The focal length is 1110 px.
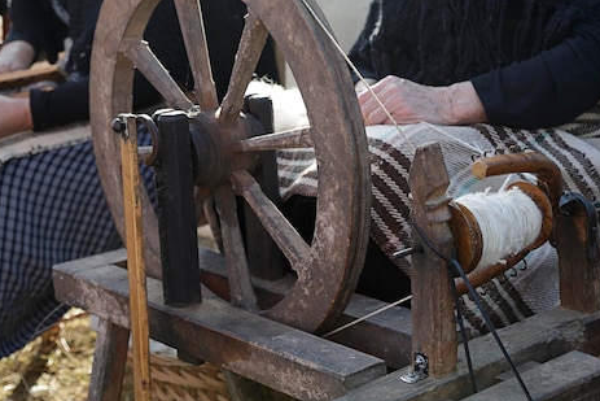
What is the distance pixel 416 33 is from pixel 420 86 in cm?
30

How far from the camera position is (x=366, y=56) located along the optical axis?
2.46 meters

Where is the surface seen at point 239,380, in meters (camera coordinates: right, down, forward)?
(-0.13, 0.38, 2.35)

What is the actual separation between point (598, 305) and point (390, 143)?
0.43m

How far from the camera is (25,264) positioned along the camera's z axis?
2.56 metres

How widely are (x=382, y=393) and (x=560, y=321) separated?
0.37 meters

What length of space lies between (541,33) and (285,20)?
65 cm

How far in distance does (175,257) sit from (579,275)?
2.14ft

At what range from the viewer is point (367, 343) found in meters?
1.79

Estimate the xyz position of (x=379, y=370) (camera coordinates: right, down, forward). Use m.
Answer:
(0.11, 0.24, 1.60)

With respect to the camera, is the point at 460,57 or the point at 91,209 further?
the point at 91,209

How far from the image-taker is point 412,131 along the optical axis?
6.23 feet

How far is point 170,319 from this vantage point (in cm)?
190

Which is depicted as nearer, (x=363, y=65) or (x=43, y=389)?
(x=363, y=65)

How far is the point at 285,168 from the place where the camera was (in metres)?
2.02

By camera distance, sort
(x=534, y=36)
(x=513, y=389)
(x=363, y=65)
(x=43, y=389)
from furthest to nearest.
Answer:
(x=43, y=389)
(x=363, y=65)
(x=534, y=36)
(x=513, y=389)

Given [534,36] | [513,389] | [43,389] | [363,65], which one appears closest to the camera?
[513,389]

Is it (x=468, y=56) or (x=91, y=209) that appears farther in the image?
(x=91, y=209)

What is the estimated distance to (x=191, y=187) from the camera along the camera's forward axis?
5.85 ft

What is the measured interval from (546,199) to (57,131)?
1379 millimetres

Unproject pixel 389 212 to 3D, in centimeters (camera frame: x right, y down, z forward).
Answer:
(15, 2, 184)

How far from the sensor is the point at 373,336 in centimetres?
178

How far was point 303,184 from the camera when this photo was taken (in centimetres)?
186
